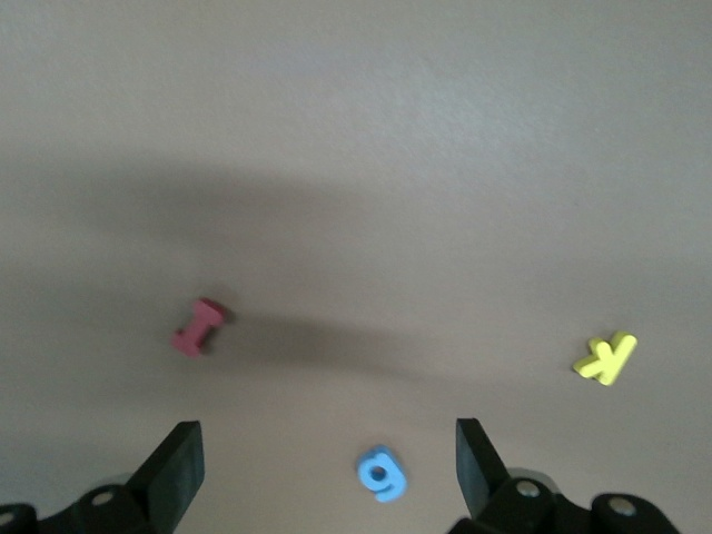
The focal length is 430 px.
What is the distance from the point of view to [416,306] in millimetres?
244

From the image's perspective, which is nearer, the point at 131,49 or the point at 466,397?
the point at 131,49

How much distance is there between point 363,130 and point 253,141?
55 millimetres

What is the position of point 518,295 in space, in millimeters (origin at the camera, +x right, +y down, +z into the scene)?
(91, 15, 244)

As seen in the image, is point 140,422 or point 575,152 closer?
point 575,152

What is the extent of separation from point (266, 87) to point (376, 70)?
0.054 m

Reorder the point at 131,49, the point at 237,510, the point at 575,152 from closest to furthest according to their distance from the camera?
1. the point at 131,49
2. the point at 575,152
3. the point at 237,510

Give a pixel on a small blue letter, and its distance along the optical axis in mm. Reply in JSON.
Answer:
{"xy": [379, 472], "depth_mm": 267}

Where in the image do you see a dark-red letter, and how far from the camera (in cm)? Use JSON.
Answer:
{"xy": [198, 326], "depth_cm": 23.2}

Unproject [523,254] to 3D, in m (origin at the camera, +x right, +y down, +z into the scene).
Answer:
(0.091, -0.008, 0.238)

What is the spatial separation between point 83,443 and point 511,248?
0.274 meters

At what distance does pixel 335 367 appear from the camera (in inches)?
9.89

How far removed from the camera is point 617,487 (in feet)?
0.921

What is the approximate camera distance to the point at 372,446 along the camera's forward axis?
0.266m

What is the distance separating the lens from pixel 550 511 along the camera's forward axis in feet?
0.317

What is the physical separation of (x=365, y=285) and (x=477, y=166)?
87 mm

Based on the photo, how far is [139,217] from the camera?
22.3 cm

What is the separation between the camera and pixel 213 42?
0.661 ft

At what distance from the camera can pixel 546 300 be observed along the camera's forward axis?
246 millimetres
